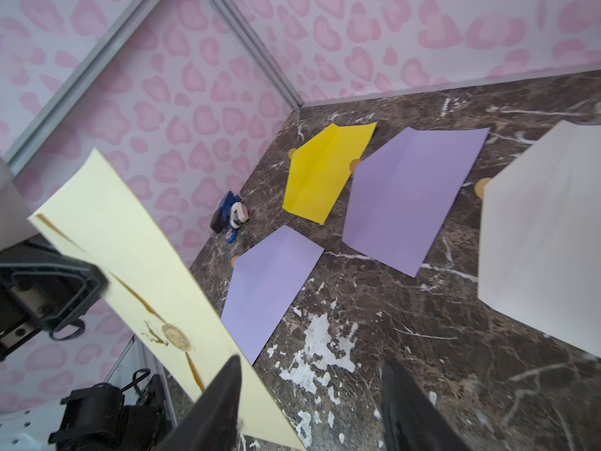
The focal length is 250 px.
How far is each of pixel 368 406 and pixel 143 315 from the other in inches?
9.80

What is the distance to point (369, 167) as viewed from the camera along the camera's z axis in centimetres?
40.6

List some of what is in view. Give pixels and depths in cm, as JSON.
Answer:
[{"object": "seal", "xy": [177, 339], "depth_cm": 16.6}, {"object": "envelope", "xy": [138, 280], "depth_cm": 15.4}]

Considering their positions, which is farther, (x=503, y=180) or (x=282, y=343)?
(x=282, y=343)

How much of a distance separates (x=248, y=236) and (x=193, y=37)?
468 mm

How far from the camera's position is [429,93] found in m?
0.444

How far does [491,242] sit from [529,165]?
0.094 meters

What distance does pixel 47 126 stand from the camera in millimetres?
503

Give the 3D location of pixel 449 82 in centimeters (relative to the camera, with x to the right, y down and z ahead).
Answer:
(26.8, -23.8, 44.4)

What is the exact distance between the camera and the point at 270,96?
761mm

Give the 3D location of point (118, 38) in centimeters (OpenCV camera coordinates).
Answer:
(-36.9, -35.5, 52.7)

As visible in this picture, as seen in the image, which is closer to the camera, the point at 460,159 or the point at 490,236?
the point at 490,236

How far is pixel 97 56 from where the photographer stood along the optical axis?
52.0 centimetres

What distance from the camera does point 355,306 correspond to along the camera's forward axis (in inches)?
13.56

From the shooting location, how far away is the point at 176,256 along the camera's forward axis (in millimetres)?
139

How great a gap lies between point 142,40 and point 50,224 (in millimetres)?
596

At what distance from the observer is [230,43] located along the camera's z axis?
66.3 cm

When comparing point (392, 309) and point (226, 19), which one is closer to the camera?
point (392, 309)
